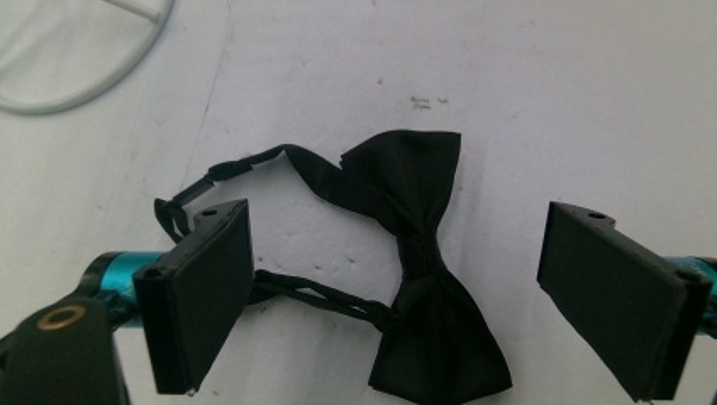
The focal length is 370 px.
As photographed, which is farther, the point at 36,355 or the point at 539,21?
the point at 539,21

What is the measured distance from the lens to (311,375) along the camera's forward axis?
0.143 meters

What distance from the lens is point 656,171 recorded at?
5.51 inches

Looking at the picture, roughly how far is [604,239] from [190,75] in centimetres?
18.6

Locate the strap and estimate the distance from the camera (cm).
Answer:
(255, 161), 16.1 cm

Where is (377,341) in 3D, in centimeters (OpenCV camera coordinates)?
(0.7, 5.4, 14.2)

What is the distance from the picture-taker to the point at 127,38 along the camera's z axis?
0.636 feet

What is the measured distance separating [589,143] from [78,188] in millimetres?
232

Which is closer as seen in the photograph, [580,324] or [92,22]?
[580,324]

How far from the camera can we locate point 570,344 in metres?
0.132

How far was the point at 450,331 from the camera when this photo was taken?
0.129m

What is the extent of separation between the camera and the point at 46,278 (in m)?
0.171

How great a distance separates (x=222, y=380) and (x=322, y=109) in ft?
0.401

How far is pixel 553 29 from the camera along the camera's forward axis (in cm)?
15.9

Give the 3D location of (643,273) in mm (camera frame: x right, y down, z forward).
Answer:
(52, 13, 66)

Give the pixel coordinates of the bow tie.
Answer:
(419, 253)

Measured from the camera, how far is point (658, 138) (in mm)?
142

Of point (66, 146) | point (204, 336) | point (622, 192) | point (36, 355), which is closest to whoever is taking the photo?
point (36, 355)

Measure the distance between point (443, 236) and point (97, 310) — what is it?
0.378 feet
